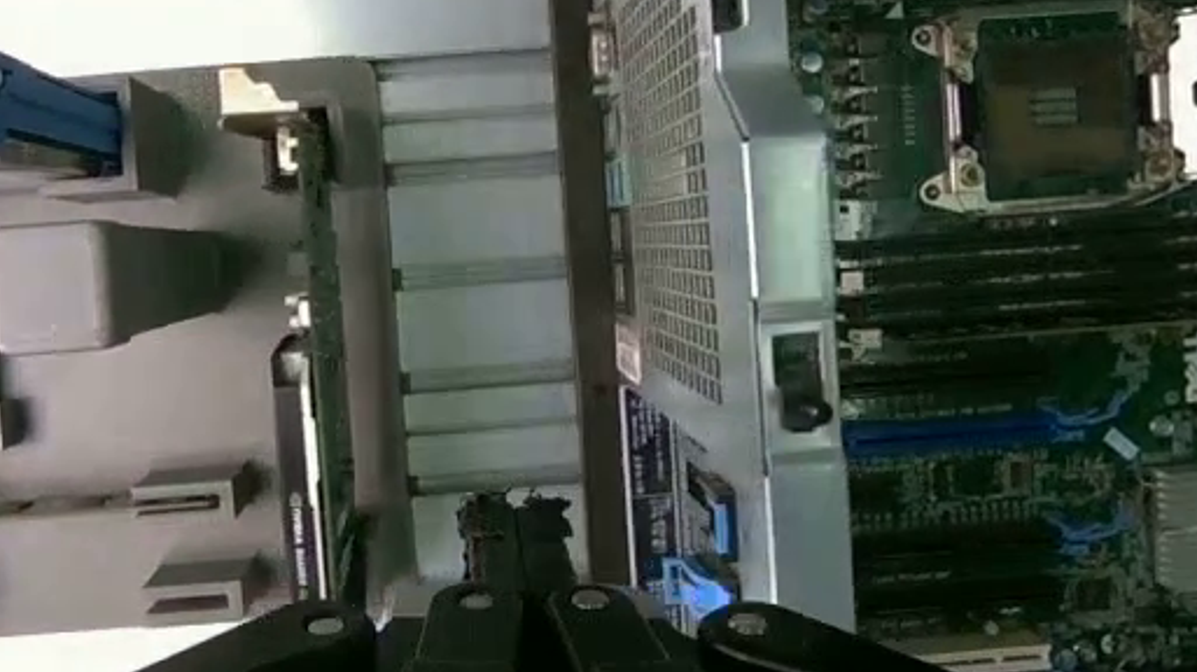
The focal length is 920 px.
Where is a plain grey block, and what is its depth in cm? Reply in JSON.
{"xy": [75, 285], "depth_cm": 20.2}
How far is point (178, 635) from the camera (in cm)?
34.6
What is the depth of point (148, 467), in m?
0.343
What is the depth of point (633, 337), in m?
0.302
